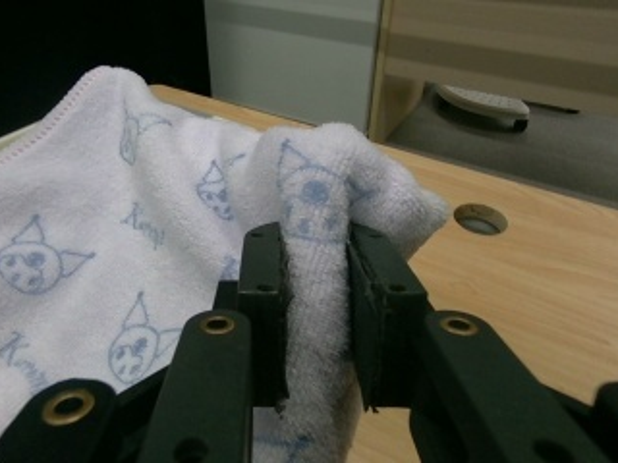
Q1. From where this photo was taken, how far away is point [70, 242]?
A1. It's about 12.6 centimeters away.

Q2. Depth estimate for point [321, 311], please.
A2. Roughly 8.7 centimeters.

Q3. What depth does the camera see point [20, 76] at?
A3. Estimated at 105.2 centimeters.

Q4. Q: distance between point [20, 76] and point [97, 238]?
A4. Estimated: 123.2 centimeters.

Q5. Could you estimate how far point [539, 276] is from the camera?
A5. Roughly 36.4 centimeters from the viewpoint.

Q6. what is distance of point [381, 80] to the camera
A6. I'd say 145.7 centimeters.

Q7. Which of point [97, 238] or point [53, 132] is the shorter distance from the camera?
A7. That's point [97, 238].

